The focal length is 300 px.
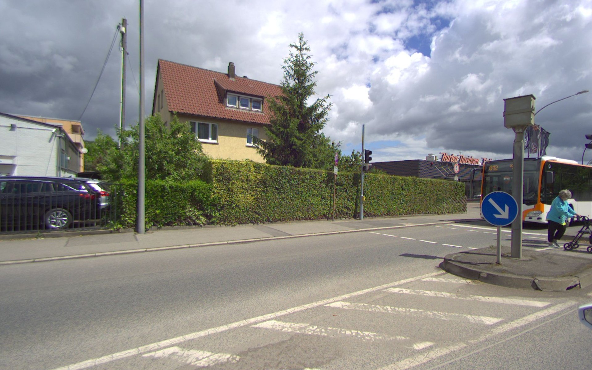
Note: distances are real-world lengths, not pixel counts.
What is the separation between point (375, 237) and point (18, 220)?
1004cm

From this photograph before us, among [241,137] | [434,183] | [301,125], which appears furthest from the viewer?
[241,137]

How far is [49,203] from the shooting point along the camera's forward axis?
8580mm

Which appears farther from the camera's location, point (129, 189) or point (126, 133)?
point (126, 133)

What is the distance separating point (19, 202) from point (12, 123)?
2055 centimetres

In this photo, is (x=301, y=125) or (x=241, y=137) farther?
(x=241, y=137)

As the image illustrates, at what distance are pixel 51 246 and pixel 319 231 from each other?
7.05 m

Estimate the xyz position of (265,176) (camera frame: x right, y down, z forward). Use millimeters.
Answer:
(-1224, -394, 11282)

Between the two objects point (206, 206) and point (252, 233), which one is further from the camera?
point (206, 206)

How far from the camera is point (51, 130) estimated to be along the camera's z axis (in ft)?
78.7

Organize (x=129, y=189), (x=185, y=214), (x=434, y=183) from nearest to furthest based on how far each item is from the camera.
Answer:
(x=129, y=189) < (x=185, y=214) < (x=434, y=183)

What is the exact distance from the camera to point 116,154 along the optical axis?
9.36 m

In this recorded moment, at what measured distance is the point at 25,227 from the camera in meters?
8.39

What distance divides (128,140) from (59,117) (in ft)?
150

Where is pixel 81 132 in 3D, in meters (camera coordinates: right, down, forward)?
(-39.51, -9.68, 55.43)

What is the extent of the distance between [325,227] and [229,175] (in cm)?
382

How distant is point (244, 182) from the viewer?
10.8m

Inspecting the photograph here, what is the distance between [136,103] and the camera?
880 centimetres

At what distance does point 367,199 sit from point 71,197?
11528mm

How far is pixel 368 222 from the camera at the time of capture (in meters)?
12.4

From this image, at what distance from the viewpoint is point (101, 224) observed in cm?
887

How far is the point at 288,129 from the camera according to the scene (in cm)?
1548

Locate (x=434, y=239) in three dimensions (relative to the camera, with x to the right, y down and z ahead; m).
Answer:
(4.01, 1.47, 8.91)
